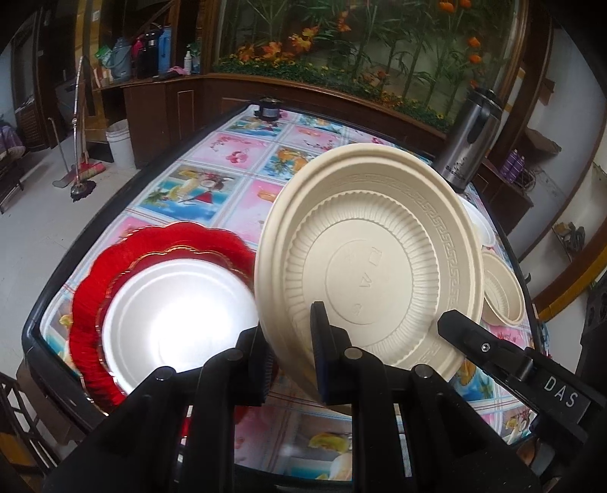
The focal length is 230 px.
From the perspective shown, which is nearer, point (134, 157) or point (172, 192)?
point (172, 192)

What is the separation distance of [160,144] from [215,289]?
1.624 m

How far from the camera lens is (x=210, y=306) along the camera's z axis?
189mm

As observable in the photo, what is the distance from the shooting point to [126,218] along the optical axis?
0.274 metres

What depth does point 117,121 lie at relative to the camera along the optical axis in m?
1.376

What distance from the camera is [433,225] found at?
14.0 centimetres

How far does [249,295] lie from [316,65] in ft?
4.600

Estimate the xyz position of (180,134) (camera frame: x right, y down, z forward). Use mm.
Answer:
(-763, -784, 1328)

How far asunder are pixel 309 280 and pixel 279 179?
28.7 cm

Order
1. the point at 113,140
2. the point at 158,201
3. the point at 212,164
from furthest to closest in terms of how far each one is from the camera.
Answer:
the point at 113,140 → the point at 212,164 → the point at 158,201

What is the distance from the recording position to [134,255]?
0.670 feet

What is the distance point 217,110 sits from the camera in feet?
4.147

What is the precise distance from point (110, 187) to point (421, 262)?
6.424 feet

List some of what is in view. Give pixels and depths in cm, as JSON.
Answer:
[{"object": "steel thermos jug", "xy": [470, 137], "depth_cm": 39.1}, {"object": "white plate", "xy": [178, 307], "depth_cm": 18.8}, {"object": "large beige plate", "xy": [370, 266], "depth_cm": 14.5}, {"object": "red scalloped plate", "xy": [114, 262], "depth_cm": 18.8}]

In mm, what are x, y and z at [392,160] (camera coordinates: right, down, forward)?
(59, -52, 121)

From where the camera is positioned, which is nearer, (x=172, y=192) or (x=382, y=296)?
(x=382, y=296)

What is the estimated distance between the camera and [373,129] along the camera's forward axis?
3.890 ft

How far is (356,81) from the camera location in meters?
1.056
